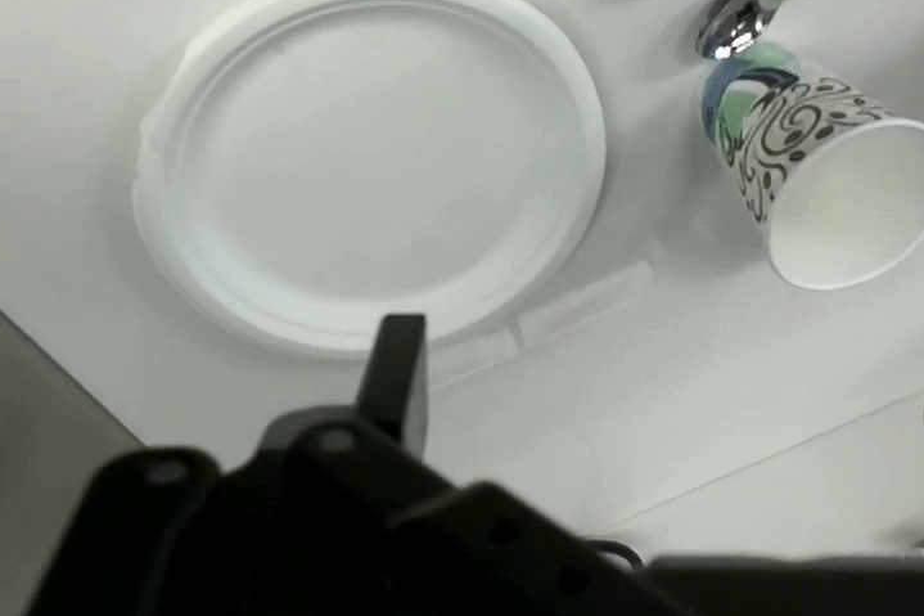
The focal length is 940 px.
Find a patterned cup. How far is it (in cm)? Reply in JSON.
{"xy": [838, 169], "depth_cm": 39.5}
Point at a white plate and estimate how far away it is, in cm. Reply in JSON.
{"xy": [375, 145], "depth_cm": 45.9}
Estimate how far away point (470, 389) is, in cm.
58.5
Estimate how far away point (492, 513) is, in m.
0.094
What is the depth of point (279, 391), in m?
0.549
